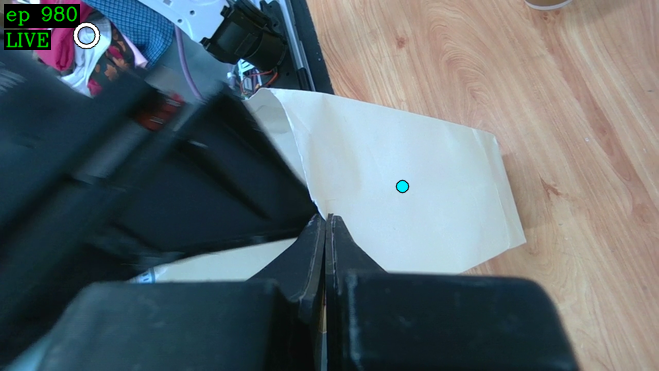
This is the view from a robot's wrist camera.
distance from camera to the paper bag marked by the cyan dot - 20.0 cm
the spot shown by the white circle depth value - 74.2 cm
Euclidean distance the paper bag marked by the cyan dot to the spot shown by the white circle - 86.7 cm
